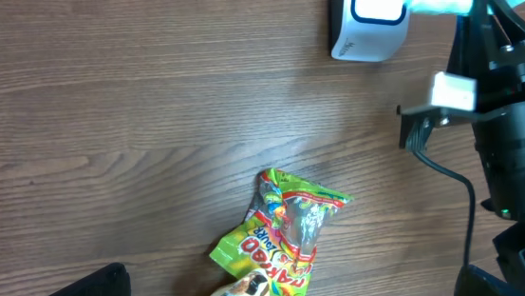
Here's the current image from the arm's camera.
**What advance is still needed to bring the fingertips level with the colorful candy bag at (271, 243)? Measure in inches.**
~8.8 inches

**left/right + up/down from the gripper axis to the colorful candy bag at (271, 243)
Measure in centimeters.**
2.1 centimeters to the left, 16.5 centimeters down

